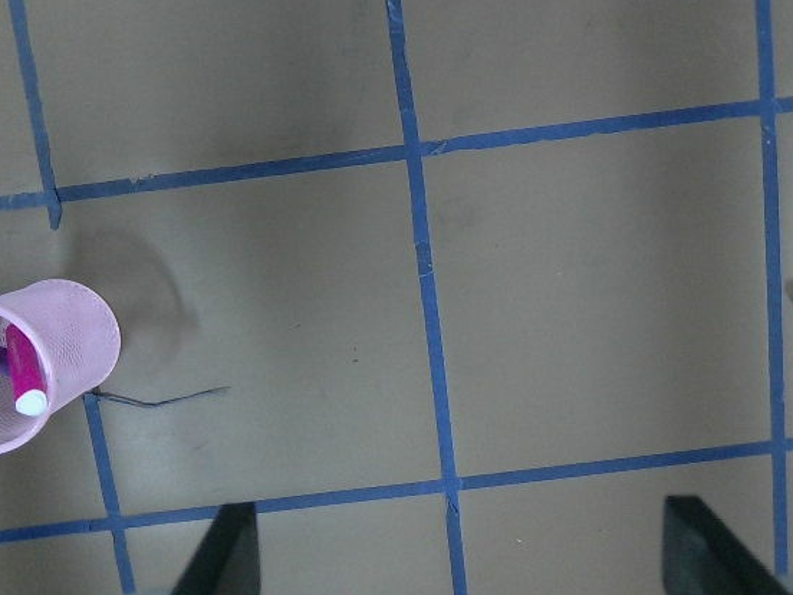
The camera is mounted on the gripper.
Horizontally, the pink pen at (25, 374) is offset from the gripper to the left.
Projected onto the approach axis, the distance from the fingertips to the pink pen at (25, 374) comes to 20.9 centimeters.
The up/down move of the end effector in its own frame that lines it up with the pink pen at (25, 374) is 2.1 centimeters down.
